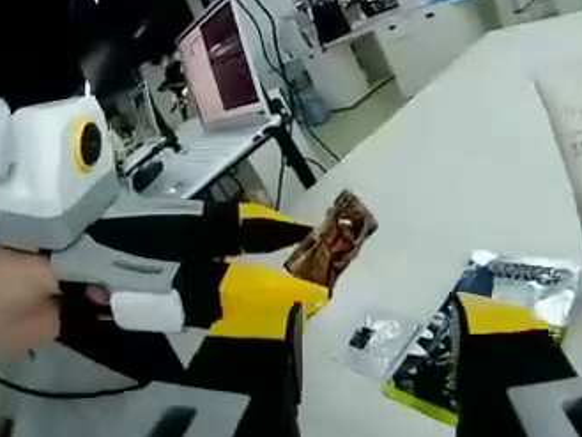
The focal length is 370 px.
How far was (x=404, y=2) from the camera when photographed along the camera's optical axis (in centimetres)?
252.8

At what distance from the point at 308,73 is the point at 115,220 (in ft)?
12.53

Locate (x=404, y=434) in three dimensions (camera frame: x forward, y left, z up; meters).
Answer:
(0.225, -0.067, -0.158)

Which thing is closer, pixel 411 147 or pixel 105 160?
pixel 105 160

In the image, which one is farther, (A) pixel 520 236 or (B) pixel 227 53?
(B) pixel 227 53

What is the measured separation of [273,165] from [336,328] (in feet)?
6.20

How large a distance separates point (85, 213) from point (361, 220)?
0.469 feet

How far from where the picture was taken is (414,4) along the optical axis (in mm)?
2460

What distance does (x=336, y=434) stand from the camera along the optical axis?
0.26m

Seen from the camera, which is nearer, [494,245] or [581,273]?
[581,273]

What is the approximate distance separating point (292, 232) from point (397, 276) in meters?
0.18

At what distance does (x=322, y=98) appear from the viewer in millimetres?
3722

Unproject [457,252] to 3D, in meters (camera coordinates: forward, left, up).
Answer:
(0.340, -0.160, -0.038)

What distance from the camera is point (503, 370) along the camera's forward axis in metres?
0.07

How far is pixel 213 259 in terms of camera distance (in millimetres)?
228

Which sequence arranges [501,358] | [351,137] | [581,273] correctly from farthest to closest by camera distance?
[351,137] → [581,273] → [501,358]

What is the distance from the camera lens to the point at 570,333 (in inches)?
7.81

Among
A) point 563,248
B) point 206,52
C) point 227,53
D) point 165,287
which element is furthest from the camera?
point 206,52

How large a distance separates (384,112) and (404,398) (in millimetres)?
3014

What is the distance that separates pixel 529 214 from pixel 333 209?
0.24m

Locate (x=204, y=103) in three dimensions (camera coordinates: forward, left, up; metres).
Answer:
(0.824, 0.209, 0.255)

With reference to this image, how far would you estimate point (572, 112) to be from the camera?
0.13 metres

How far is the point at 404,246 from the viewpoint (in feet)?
1.29
